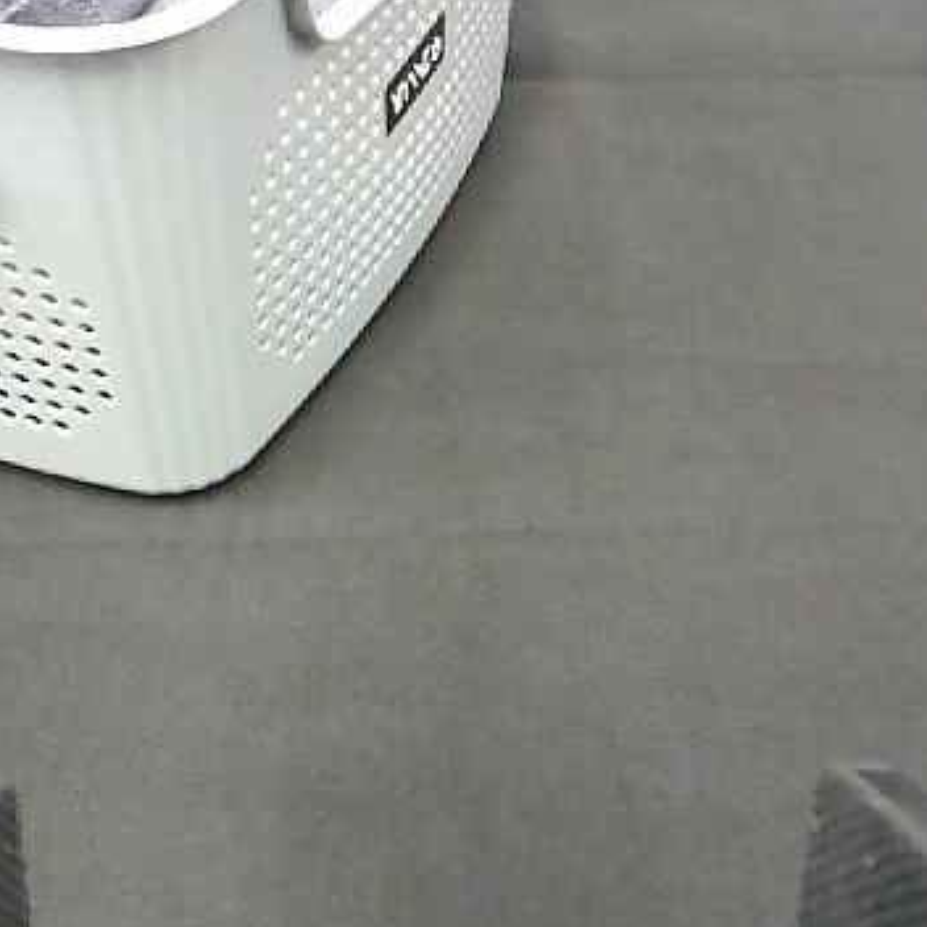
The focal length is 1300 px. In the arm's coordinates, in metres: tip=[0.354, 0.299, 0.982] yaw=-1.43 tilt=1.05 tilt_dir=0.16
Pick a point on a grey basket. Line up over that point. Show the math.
Grey basket: pixel (127, 319)
Where the gripper would land: below the picture
Offset right in the picture ≈ -0.090 m
Offset up in the picture ≈ 0.258 m
Picture right, in the arm's axes = (cos(yaw), sin(yaw)) = (cos(-1.43), sin(-1.43)) = (0.140, -0.990)
Picture up, in the arm's axes = (-sin(yaw), cos(yaw)) = (0.990, 0.140)
Move = offset right * picture right + offset up * picture up = -0.090 * (0.140, -0.990) + 0.258 * (0.990, 0.140) = (0.243, 0.125) m
New position = tip + move = (0.354, 0.299) + (0.243, 0.125) = (0.597, 0.424) m
Length of the move = sqrt(0.243^2 + 0.125^2) = 0.273 m
Lined up before the move (within 0.02 m)? 0.273 >= 0.02, so no
